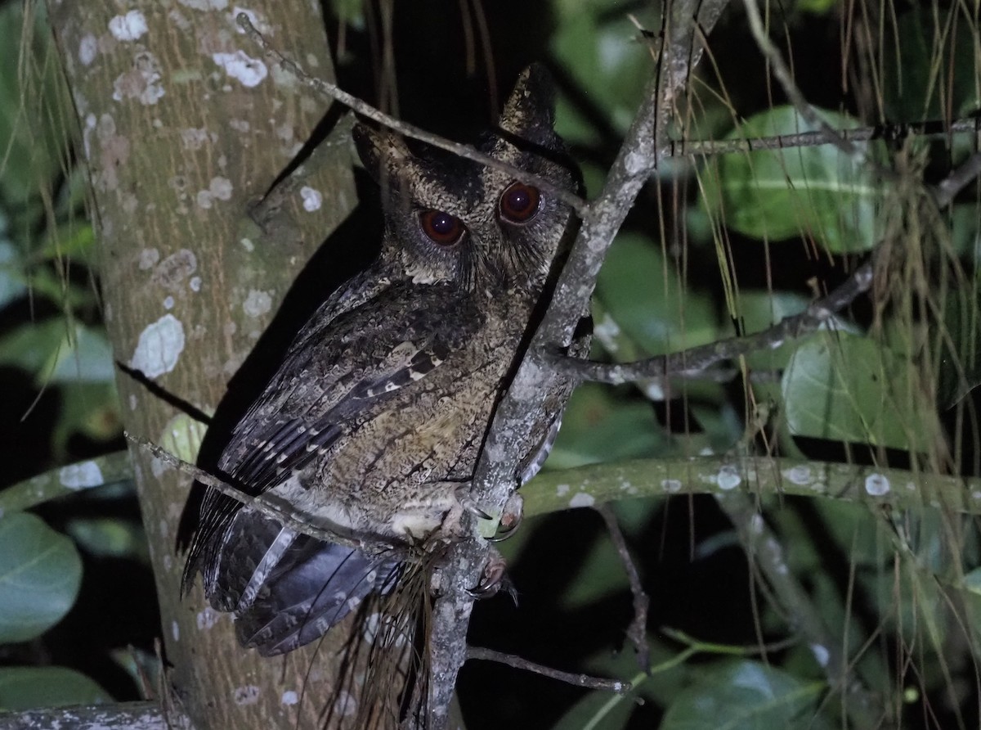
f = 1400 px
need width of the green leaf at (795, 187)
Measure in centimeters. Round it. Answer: About 6 centimeters across.
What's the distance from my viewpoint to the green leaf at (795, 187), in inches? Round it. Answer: Roughly 24 inches from the viewpoint.
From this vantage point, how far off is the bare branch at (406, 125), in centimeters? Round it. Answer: I'd estimate 42 centimeters.
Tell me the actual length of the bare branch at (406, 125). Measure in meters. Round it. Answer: 0.12 meters, roughly.
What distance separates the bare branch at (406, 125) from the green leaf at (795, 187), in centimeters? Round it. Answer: 25 centimeters or so.
